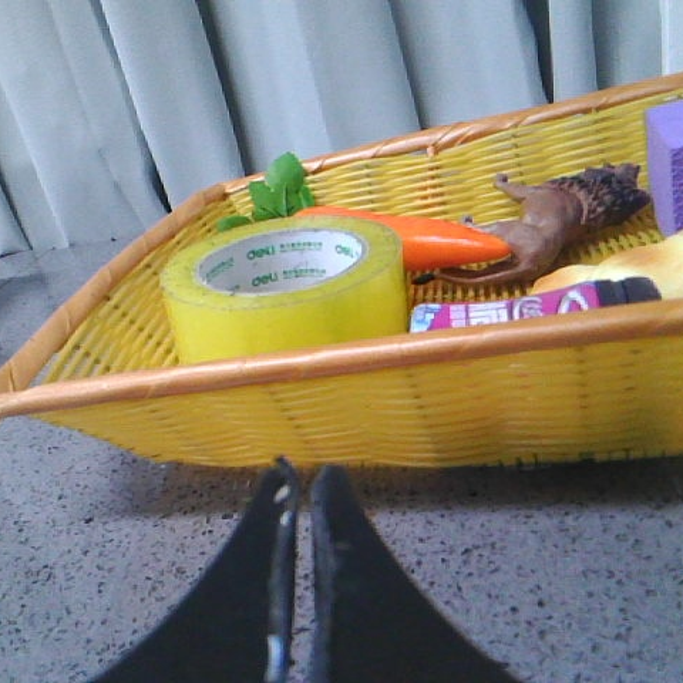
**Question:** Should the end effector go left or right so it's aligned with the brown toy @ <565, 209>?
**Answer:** right

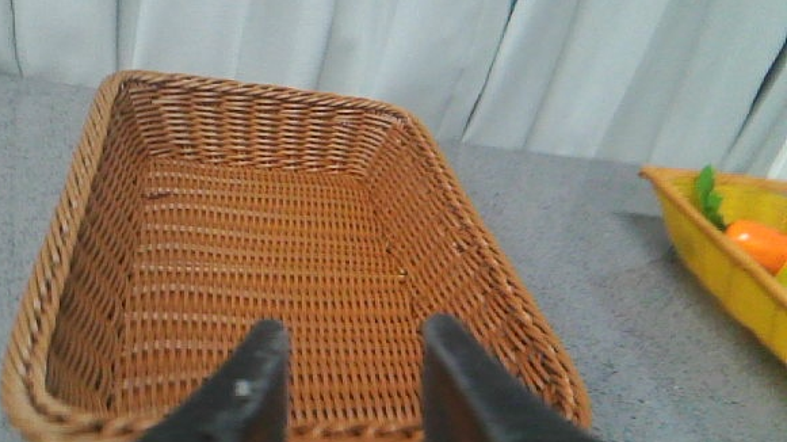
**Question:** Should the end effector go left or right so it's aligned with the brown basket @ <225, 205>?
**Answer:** left

